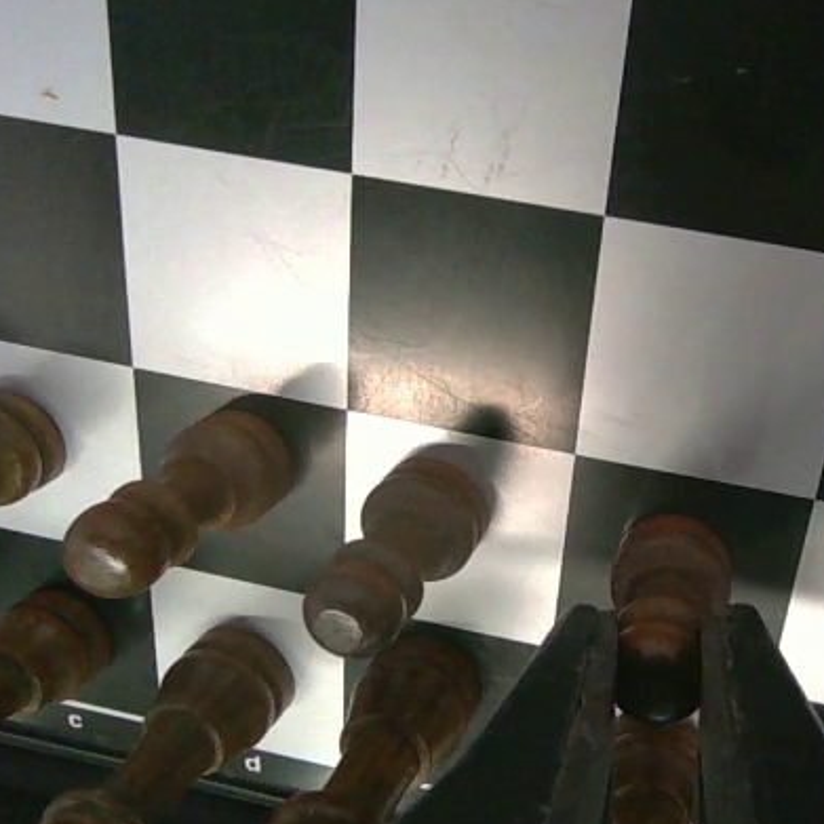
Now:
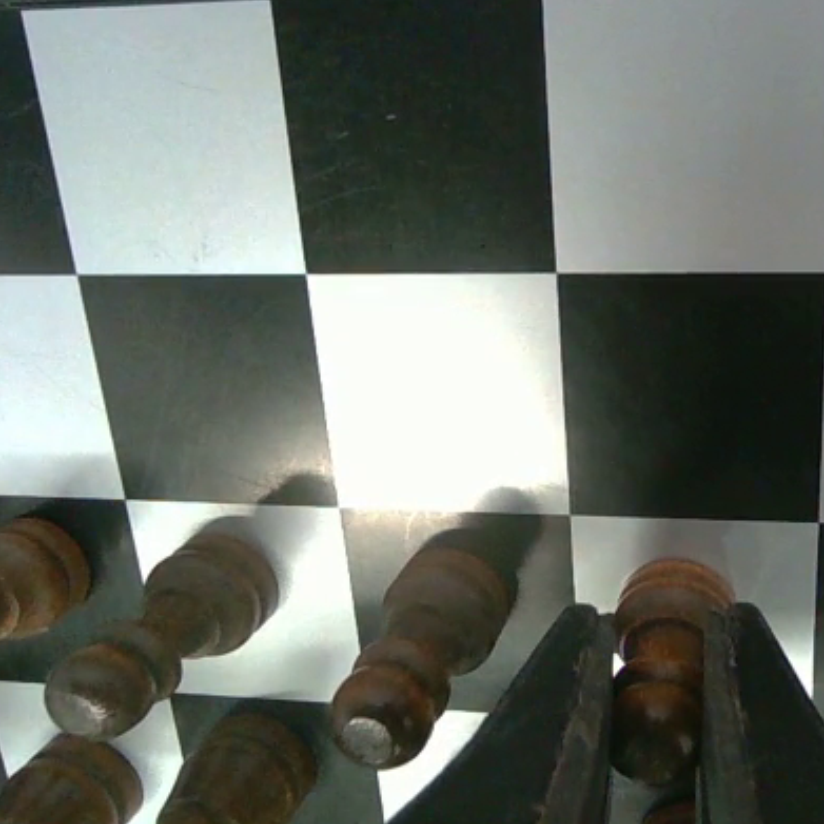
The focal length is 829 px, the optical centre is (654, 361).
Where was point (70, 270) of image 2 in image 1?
[346, 168]
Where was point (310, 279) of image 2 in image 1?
[607, 221]
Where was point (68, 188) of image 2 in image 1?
[364, 82]
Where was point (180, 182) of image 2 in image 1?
[490, 97]
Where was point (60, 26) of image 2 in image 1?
out of view
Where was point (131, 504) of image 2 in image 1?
[352, 415]
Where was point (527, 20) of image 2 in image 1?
out of view
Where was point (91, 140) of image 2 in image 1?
[403, 35]
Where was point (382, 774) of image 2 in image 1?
hidden
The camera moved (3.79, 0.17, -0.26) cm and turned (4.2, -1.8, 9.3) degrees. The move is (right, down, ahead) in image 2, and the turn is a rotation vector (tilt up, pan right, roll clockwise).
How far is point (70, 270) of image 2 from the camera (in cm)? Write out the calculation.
Match in image 1: (346, 168)
Lens distortion: too large to triangulate
Depth ≈ 10.5 cm
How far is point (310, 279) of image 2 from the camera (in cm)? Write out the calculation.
Match in image 1: (607, 221)
Lens distortion: small
Corrected for the turn = (607, 221) rotated by (-4.2, 1.8, -9.3) degrees = (616, 290)
Shift in x = 616 - 310 = 306 px
Pixels from centre = 616 - 654 = -38 px
Depth = (focal length × move right - pixels from centre × move ahead) / shift = (829 × 3.79 - (-38) × (-0.26)) / 306 = (3141.91 - 9.88) / 306 = 3132.03 / 306 = 10.2 cm
